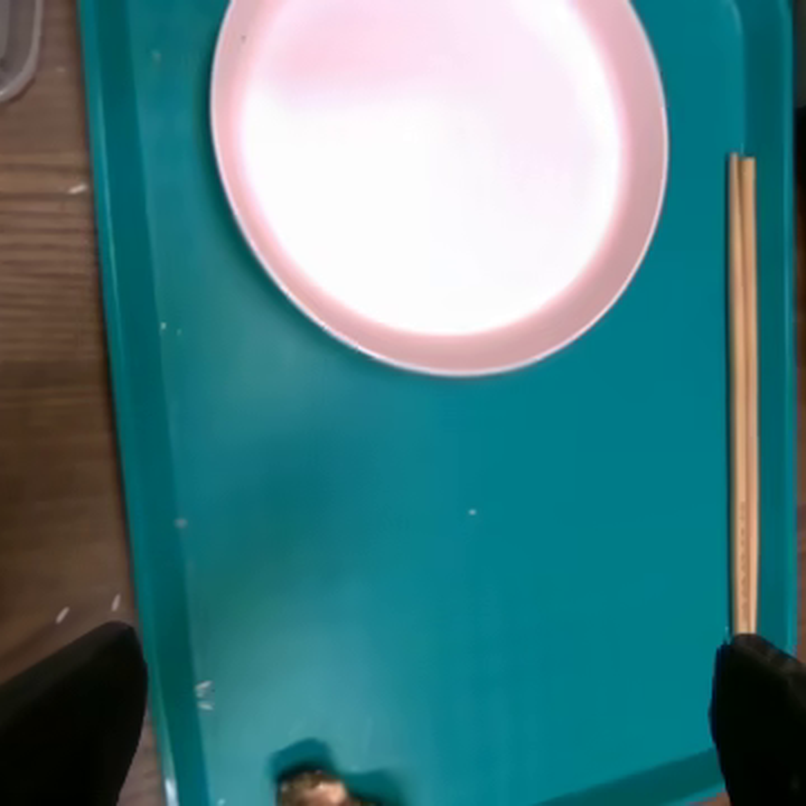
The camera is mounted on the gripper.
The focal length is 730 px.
[INFO] gripper tip distance to the teal tray at <433, 545>: 21.7 centimeters.
